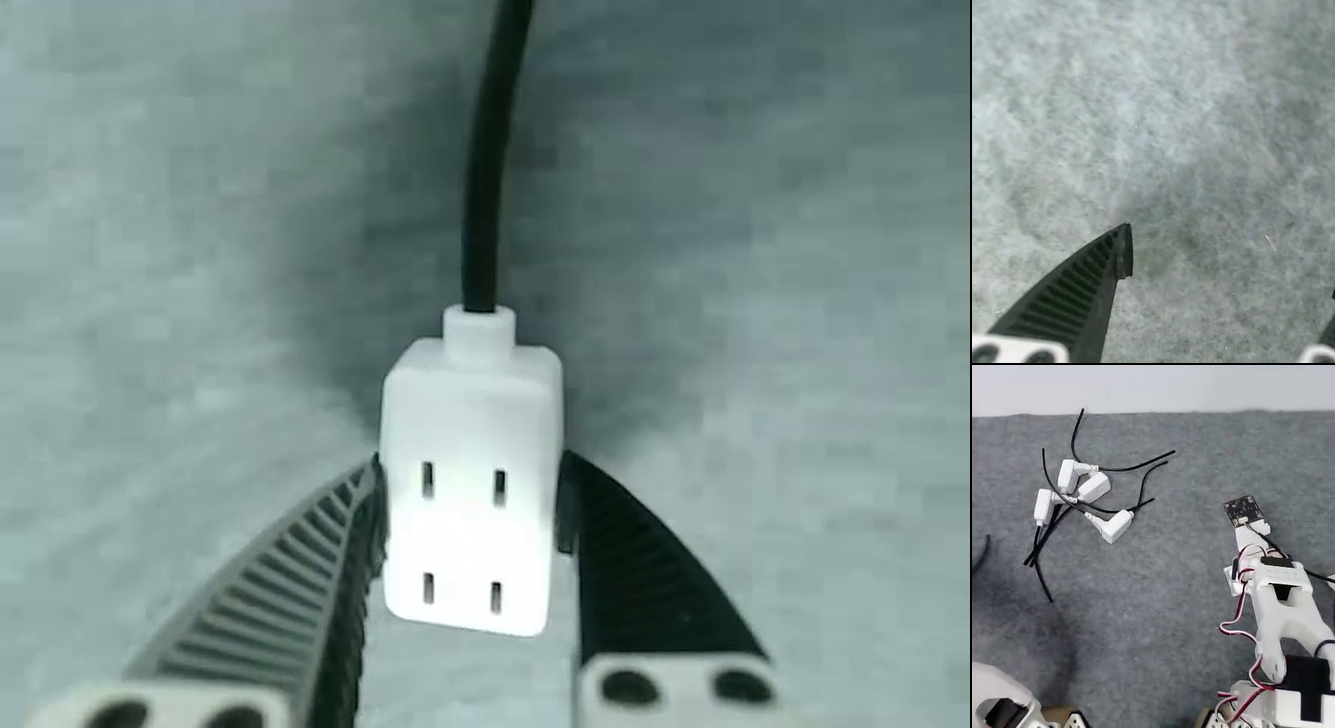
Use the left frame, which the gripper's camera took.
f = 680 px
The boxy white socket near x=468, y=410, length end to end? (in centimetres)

approx. 5.8 centimetres

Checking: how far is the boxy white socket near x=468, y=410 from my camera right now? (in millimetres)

approx. 113 millimetres

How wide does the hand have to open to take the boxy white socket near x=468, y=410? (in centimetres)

approx. 3.1 centimetres

